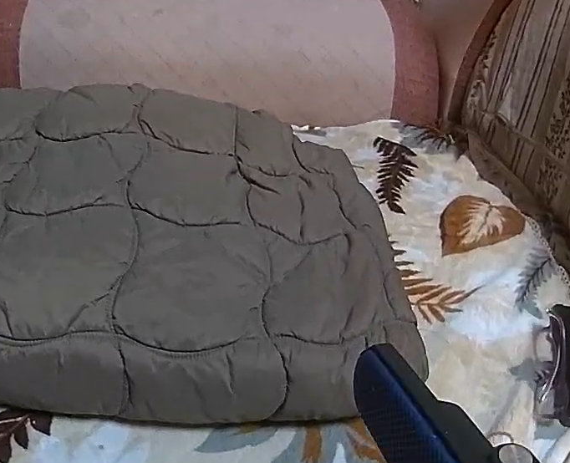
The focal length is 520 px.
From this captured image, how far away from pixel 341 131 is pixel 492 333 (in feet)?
1.524

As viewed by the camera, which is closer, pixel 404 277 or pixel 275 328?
pixel 275 328

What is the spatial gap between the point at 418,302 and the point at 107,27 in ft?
2.121

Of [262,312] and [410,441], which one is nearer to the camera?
[410,441]

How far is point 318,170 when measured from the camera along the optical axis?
1.640ft

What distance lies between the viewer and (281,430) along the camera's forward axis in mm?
359

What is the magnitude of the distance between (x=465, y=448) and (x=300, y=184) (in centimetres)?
40.8

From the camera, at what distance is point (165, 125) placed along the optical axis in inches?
18.51

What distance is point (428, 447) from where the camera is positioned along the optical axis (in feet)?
0.294

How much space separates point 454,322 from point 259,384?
235 millimetres

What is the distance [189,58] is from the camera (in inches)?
31.38

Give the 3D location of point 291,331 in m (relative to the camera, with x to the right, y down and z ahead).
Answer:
(0.006, 0.069, 0.355)

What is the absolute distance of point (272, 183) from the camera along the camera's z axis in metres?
0.471

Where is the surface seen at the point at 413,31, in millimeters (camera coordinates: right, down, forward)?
(259, -362, 898)

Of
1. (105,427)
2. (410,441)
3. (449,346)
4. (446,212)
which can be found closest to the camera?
(410,441)

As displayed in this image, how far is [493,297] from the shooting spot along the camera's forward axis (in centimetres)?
52.1

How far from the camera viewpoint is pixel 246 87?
2.711 ft

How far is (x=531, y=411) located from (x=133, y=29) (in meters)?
0.776

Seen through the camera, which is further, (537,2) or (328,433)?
(537,2)

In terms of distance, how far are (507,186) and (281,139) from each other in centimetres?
42.1

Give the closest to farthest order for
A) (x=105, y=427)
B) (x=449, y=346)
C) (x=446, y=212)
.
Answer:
(x=105, y=427) → (x=449, y=346) → (x=446, y=212)

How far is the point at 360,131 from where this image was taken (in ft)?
2.750

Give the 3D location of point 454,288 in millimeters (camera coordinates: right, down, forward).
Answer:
(184, 62, 529)
